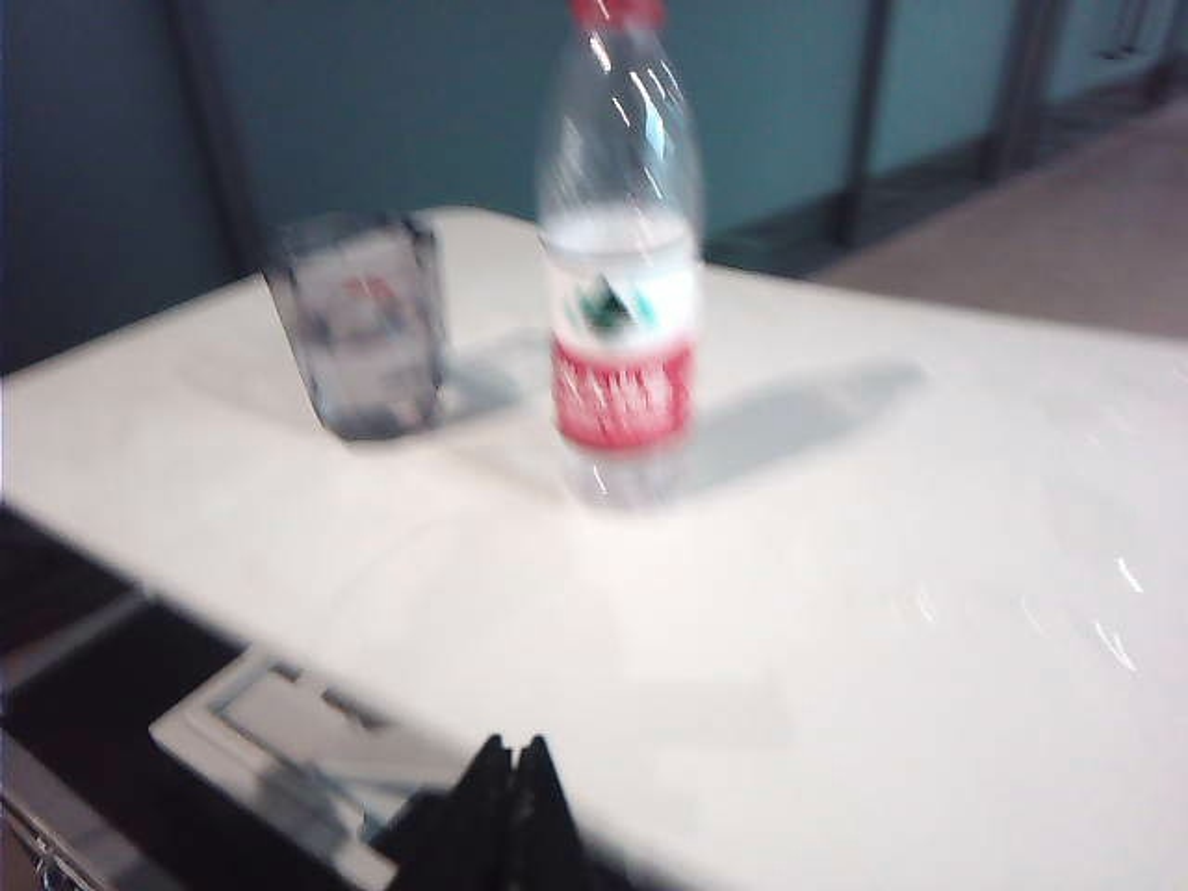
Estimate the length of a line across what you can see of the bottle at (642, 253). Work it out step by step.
True span ≈ 6.2 cm
Edges: (546, 253), (698, 253)
Apparent span = 698 - 546 = 152 px
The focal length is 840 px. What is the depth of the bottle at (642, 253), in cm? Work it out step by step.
Depth = focal length * true span / apparent span = 840 * 6.2 / 152 = 34.3 cm
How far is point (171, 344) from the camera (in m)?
0.576
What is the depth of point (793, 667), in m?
0.320
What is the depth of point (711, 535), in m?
0.387
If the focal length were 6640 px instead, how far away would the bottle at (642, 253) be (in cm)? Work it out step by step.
Depth = focal length * true span / apparent span = 6640 * 6.2 / 152 = 270.8 cm
